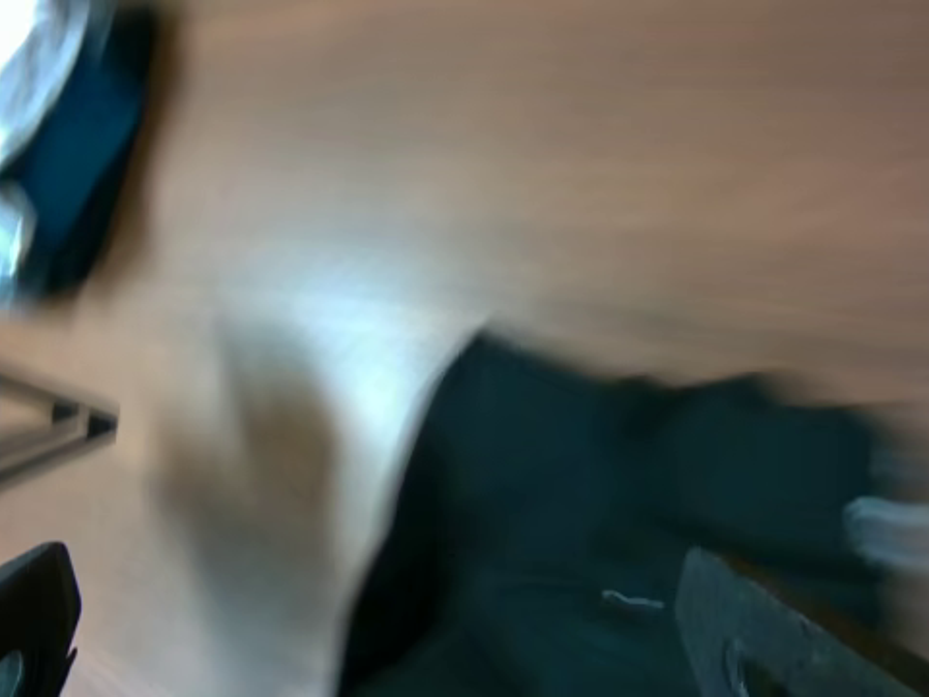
In the photo, does the black fabric at (579, 475) appear to the left of the hand?
Answer: no
From the tips of the fingers, how far forward along the approach axis is the black fabric at (579, 475)?
Answer: 175 mm
